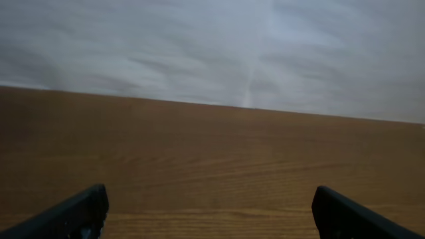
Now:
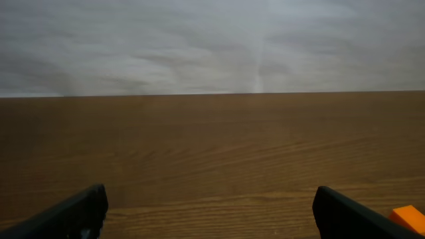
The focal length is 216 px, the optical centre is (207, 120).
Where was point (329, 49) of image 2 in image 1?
[316, 74]
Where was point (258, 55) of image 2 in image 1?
[250, 72]
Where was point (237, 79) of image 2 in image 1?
[227, 93]
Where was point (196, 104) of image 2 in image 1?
[186, 113]
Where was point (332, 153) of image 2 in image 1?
[309, 175]
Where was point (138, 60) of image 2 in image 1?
[133, 63]
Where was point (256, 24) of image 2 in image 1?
[251, 43]
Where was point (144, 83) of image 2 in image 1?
[136, 86]
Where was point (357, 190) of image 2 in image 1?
hidden
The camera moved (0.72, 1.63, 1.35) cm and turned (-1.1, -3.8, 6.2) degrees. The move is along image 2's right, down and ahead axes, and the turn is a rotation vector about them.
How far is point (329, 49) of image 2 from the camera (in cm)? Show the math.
In image 1: (316, 74)
Lens distortion: small
With the camera's turn undone = (316, 74) rotated by (1.1, 3.8, -6.2) degrees = (329, 55)
Disparity in y = 55 - 49 = 6 px, too small to triangulate
Depth ≈ 64.4 cm
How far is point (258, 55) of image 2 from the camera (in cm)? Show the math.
In image 1: (250, 72)
Lens distortion: small
With the camera's turn undone = (250, 72) rotated by (1.1, 3.8, -6.2) degrees = (260, 62)
Disparity in y = 62 - 55 = 7 px, too small to triangulate
Depth ≈ 62.3 cm
